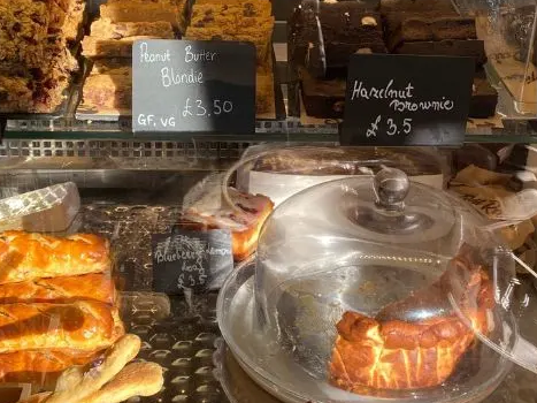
Operator: how far away is the glazed pastry seen at (414,333) from the camera in this shot
No need to be exact.
Robot: 1.3 metres.
Operator: Please report the distance between the lens and the glass cloche seen at (374,302). No need to be exact.
Robot: 1.3 metres.
Operator: Tell me the distance from the viewpoint to pixel (183,240). No need to be exact.
Robot: 1.4 metres.
Operator: Need depth of pixel (41,29) from the camera. No need to be exact.
Robot: 1.2 metres.
Operator: How far back from the lens is pixel (29,314)? No need to be exact.
Robot: 1.3 metres.
Operator: Depth reading at pixel (460,197)? No need to be exact.
Robot: 1.5 metres.
Operator: Estimate, in the real 3D scene, the distance from pixel (41,29) to the glass cloche seen at (374,302). No need to be exact.
Robot: 0.5 metres.
Operator: In three-dimensional space, how far apart are the glazed pastry seen at (414,333) and pixel (183,240)? No need to be exact.
Robot: 0.3 metres.
